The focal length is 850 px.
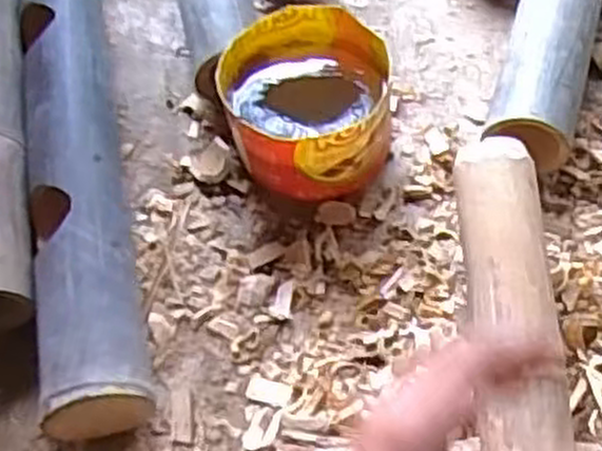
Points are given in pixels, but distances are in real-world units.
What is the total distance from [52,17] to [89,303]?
0.28m

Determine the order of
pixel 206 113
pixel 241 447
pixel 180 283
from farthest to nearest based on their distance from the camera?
pixel 206 113, pixel 180 283, pixel 241 447

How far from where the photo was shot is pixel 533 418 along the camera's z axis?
0.54 metres

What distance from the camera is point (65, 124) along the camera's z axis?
0.70 m

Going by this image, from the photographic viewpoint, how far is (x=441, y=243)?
27.99 inches

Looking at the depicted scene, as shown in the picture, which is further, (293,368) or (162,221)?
(162,221)

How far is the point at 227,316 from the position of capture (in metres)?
0.70

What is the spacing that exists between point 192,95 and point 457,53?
26.2 centimetres

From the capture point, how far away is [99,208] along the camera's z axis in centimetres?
67.0

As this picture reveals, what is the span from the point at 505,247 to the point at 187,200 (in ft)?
0.96

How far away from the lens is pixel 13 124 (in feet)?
2.38

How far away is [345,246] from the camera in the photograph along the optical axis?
2.371 feet

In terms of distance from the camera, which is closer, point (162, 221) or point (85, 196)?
point (85, 196)

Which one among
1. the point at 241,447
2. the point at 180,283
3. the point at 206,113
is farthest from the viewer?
the point at 206,113

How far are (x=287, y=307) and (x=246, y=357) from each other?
51 mm

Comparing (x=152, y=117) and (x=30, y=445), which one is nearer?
(x=30, y=445)

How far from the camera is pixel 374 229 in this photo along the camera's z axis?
0.73 meters

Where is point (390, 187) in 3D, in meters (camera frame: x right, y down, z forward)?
(0.080, -0.034, 0.755)

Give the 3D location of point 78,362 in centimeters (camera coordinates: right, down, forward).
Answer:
(-15.4, 9.5, 60.8)

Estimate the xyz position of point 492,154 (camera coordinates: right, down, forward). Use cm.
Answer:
(14.2, -5.2, 62.1)

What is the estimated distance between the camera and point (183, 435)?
0.65 m

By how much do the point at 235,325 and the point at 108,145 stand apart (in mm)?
181

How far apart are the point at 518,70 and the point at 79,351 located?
1.401ft
